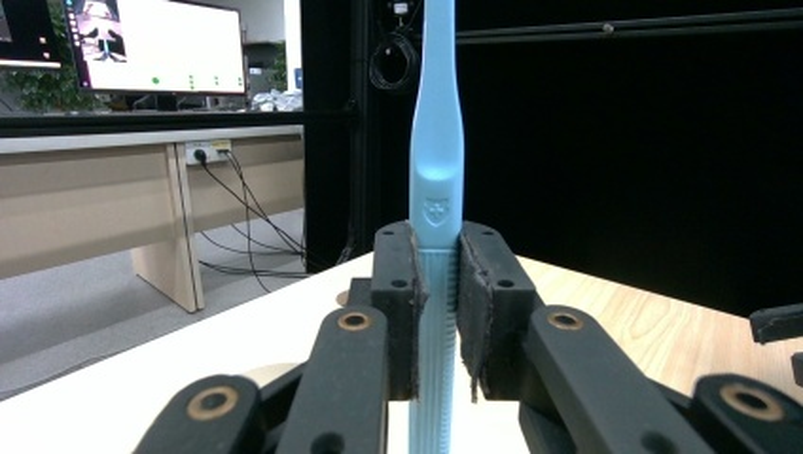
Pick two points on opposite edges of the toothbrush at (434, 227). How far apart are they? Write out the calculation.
True size ≈ 1.1 cm
Opposite edges: (413, 227), (459, 227)
Size in the image = 459 - 413 = 46 px
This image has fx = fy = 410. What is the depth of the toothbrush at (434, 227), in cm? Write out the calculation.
Distance = focal length · true size / size in the image = 410 · 1.1 / 46 = 9.8 cm
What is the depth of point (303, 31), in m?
1.271
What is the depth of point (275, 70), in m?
4.760
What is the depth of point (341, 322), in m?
0.070
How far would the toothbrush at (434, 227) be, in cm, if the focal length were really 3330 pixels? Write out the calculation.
Distance = focal length · true size / size in the image = 3330 · 1.1 / 46 = 79.6 cm
